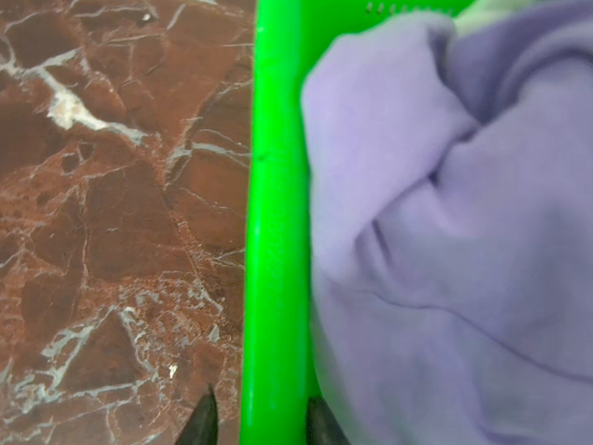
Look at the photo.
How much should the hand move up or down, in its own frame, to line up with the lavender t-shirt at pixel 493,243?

5.0 cm up

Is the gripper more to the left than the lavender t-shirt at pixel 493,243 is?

yes

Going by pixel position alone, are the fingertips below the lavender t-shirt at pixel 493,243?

yes

